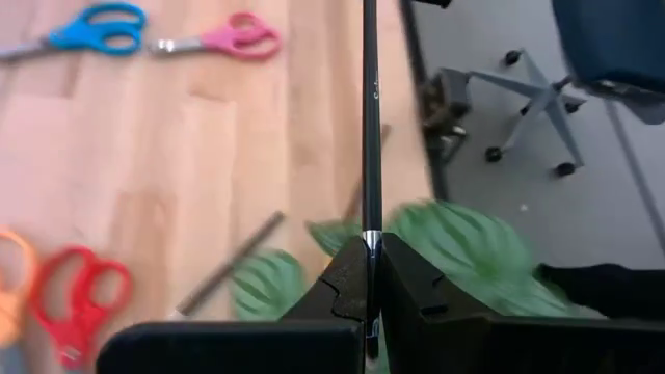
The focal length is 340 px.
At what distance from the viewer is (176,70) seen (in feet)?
1.038

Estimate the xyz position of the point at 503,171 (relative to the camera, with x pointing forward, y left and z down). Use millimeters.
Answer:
(1608, -806, -90)

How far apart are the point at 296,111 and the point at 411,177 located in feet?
0.440

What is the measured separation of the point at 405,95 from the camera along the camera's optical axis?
0.384 metres

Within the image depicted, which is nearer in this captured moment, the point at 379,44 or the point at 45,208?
the point at 45,208

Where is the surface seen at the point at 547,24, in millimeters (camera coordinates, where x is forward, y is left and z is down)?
(2089, -1328, -1043)

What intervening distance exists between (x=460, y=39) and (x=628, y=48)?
0.852 meters

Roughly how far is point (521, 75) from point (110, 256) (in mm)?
2106

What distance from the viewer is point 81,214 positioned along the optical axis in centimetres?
25.2

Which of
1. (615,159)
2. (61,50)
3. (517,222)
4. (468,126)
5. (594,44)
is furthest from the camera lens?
(615,159)

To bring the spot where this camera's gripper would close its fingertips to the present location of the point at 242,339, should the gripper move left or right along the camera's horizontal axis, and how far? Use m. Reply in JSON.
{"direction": "left", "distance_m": 0.020}

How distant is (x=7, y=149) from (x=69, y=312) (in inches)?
5.34

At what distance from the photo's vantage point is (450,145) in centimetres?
35.1

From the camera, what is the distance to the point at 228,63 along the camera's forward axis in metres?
0.334

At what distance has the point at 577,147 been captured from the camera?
164.4 centimetres

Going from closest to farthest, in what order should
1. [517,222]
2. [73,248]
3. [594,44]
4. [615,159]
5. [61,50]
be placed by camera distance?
[73,248], [61,50], [594,44], [517,222], [615,159]

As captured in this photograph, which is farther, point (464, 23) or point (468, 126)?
point (464, 23)

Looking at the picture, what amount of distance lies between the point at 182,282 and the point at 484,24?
2183 mm

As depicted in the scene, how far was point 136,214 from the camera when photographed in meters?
0.263

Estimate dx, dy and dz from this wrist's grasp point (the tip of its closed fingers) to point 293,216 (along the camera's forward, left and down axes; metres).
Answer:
(0.189, 0.047, 0.004)

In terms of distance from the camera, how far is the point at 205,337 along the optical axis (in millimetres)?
35

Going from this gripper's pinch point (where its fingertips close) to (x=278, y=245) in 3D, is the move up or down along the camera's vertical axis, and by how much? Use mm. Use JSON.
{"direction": "down", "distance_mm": 28}

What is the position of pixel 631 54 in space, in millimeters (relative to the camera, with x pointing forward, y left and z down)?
(1084, -962, -443)

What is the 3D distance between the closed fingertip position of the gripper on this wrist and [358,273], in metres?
0.033

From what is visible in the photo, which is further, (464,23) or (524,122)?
(464,23)

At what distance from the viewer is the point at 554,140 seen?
177.4 centimetres

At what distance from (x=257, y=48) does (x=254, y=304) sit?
25.2 centimetres
